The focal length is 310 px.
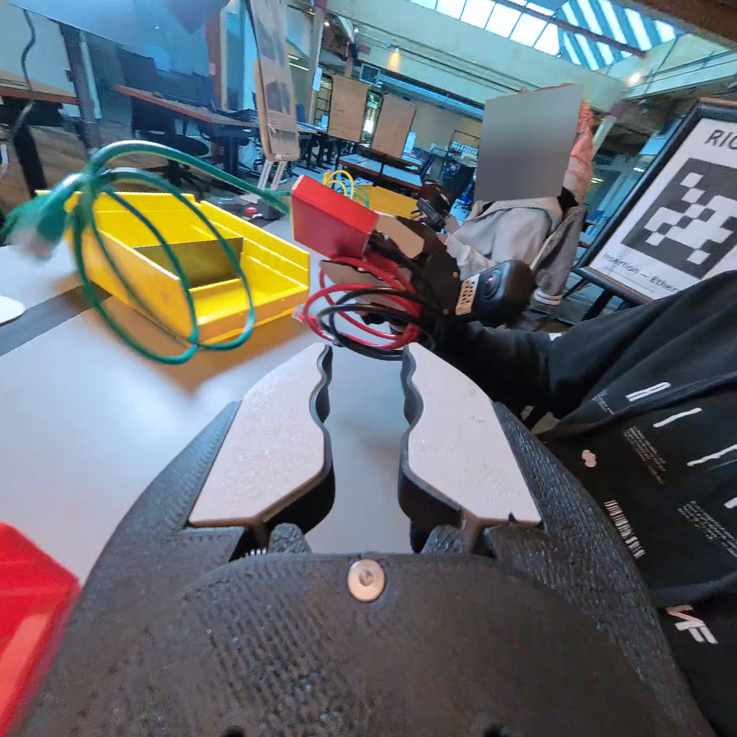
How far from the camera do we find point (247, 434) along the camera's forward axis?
8.1 centimetres

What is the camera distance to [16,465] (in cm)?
24.1

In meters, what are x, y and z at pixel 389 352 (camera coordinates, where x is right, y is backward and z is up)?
(0.020, -0.291, 0.015)

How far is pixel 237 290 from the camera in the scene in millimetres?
536

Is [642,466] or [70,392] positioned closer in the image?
[642,466]

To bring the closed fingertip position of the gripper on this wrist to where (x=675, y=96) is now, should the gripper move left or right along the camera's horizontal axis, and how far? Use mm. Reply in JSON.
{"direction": "right", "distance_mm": 4564}

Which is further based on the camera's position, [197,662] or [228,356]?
[228,356]

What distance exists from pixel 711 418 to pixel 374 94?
5.150m

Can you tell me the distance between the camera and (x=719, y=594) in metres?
0.197

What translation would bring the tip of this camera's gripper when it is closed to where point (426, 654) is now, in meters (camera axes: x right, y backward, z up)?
(0.008, 0.102, -0.048)

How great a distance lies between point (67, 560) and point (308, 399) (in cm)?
24.4

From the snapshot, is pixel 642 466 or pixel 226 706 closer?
pixel 226 706

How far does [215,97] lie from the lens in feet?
13.192

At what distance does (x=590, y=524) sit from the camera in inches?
2.44

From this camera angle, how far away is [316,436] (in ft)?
0.266

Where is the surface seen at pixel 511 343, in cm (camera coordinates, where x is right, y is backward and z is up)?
(21.3, -45.9, 3.7)

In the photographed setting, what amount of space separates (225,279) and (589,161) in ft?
3.489

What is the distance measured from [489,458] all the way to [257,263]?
0.544 m

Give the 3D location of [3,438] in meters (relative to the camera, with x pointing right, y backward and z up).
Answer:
(-0.298, -0.253, -0.057)

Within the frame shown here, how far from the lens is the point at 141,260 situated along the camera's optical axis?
0.339 m

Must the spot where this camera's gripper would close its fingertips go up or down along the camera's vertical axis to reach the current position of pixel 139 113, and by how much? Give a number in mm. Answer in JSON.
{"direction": "up", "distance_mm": 2195}

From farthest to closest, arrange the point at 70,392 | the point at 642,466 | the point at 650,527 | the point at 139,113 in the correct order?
1. the point at 139,113
2. the point at 70,392
3. the point at 642,466
4. the point at 650,527

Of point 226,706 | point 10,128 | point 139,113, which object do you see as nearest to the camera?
point 226,706

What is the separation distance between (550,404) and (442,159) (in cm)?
542.6

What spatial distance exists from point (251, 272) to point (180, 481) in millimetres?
540

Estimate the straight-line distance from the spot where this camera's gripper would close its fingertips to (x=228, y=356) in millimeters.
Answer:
315

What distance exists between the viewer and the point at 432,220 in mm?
895
